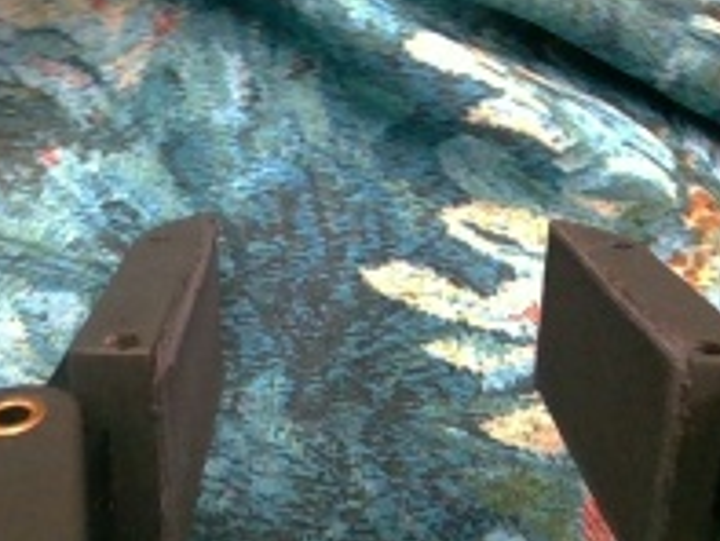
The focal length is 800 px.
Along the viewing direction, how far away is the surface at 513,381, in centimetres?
It's roughly 12.5 centimetres from the lens.
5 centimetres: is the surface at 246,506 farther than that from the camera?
Yep.
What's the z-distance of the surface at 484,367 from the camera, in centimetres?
12.6 centimetres.
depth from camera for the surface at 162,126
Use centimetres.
13.0 centimetres or so.
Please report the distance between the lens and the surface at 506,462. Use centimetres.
It's about 11.8 centimetres away.
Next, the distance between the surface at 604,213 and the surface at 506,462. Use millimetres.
Best guess: 50 millimetres.
